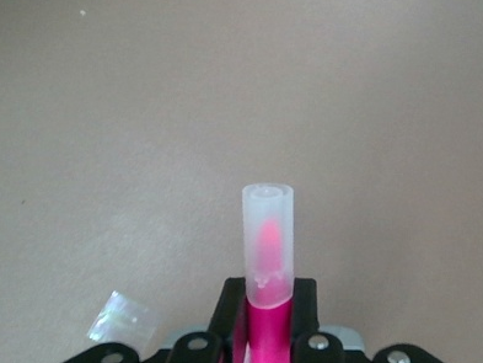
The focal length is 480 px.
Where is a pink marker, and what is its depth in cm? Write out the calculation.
Location: (266, 201)
Opposite edges: (247, 300), (290, 300)
Span in the image = 290 − 247 = 43 px
Actual span ≈ 1.3 cm
Distance = focal length × actual span / span in the image = 480 × 1.3 / 43 = 14.5 cm
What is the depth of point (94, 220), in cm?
26.0
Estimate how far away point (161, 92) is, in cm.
29.6
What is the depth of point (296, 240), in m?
0.280
